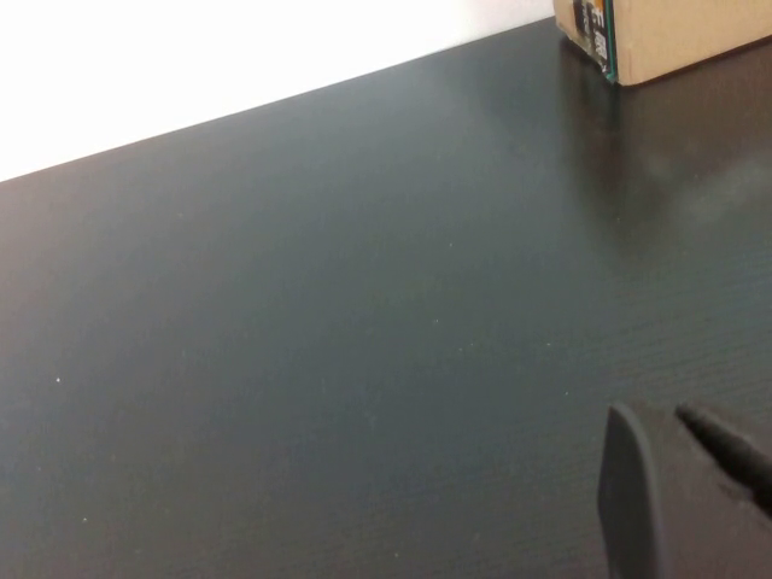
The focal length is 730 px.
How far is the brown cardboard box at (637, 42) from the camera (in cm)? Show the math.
True span ≈ 10.7 cm
Edge pixels: (573, 42), (752, 42)
Span in pixels = 752 - 573 = 179 px
Depth = focal length * true span / span in pixels = 730 * 10.7 / 179 = 43.6 cm
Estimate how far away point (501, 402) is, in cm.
30.2
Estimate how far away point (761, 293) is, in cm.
30.1
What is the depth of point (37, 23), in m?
0.53
